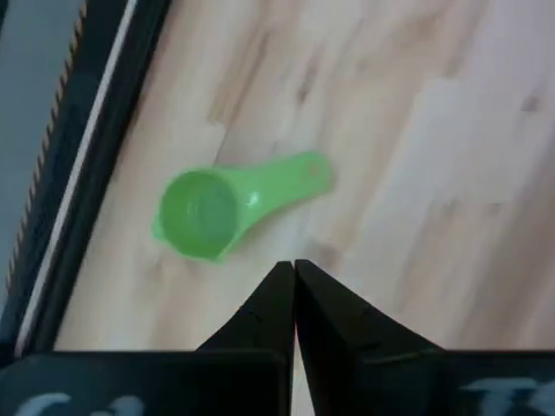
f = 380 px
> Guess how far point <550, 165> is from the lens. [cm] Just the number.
26.3
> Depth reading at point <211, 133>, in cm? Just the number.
32.4
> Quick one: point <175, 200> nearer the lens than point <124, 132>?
yes
